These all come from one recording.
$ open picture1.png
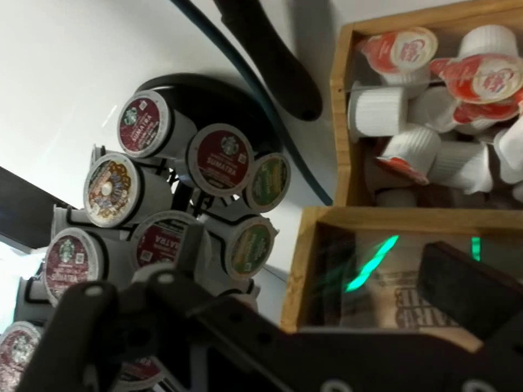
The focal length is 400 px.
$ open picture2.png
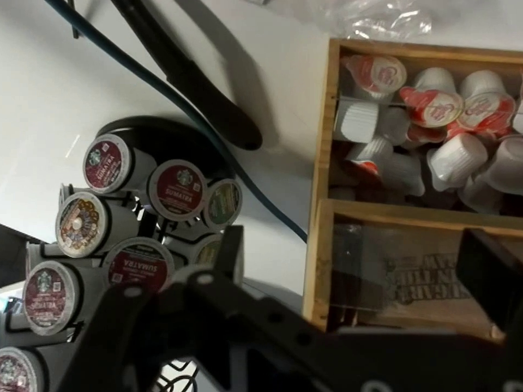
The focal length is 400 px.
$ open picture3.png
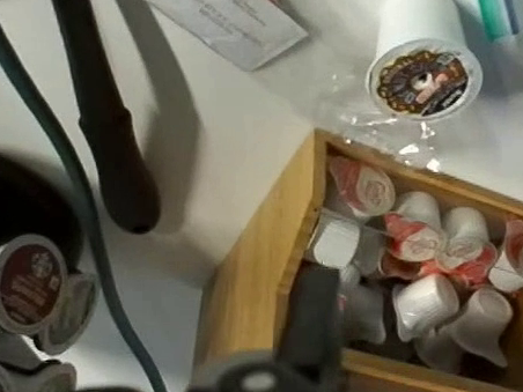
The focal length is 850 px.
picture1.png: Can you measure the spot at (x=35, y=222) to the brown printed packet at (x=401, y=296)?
About 122.3 centimetres
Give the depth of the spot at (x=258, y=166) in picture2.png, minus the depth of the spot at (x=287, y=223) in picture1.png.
-7.8 centimetres
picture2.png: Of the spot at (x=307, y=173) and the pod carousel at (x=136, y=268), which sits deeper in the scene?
The spot at (x=307, y=173)
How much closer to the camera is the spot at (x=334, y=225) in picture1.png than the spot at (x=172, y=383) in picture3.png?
49.1 centimetres
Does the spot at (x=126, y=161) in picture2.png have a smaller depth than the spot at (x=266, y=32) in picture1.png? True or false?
False
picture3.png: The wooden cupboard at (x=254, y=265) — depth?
About 47.9 centimetres
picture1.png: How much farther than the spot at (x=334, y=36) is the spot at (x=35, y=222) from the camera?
About 89.2 centimetres
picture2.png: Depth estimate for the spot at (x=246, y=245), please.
About 56.8 centimetres
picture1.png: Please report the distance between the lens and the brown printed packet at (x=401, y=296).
About 15.9 centimetres
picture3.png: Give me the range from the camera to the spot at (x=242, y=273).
About 49.5 centimetres
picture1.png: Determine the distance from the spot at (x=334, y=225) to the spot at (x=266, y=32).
About 12.3 centimetres
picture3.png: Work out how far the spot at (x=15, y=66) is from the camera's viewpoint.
About 39.3 centimetres
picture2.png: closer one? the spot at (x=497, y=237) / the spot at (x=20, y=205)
The spot at (x=497, y=237)
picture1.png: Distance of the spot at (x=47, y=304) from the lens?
About 24.4 centimetres
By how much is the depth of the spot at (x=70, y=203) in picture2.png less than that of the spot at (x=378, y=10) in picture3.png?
7.8 centimetres
